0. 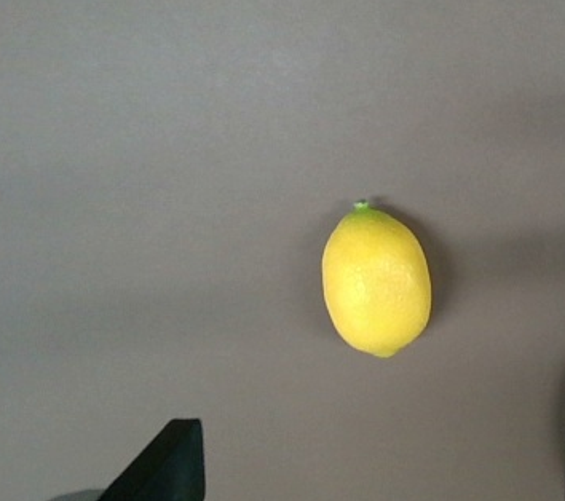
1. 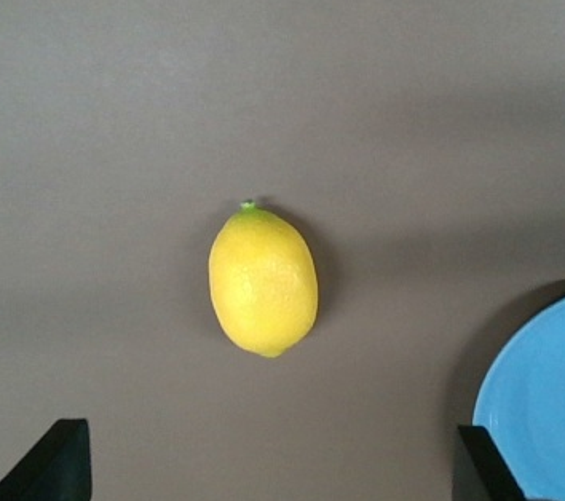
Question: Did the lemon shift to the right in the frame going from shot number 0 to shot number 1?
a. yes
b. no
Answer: b.

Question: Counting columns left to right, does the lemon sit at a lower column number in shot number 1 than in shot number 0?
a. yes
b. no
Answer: a.

